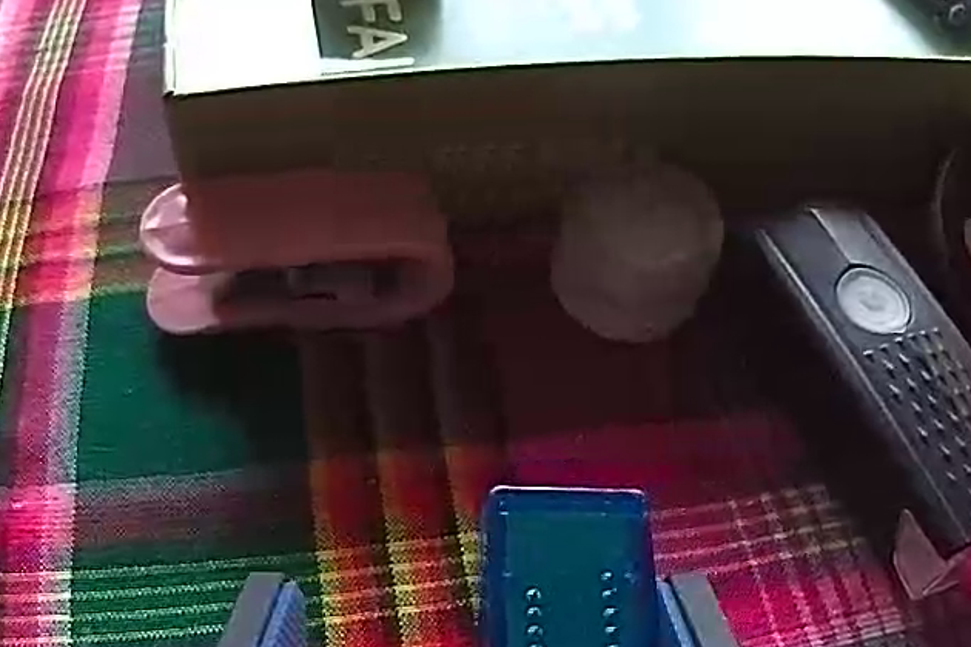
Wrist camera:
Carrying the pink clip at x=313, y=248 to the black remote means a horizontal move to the right in the frame.
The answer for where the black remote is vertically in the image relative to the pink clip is down.
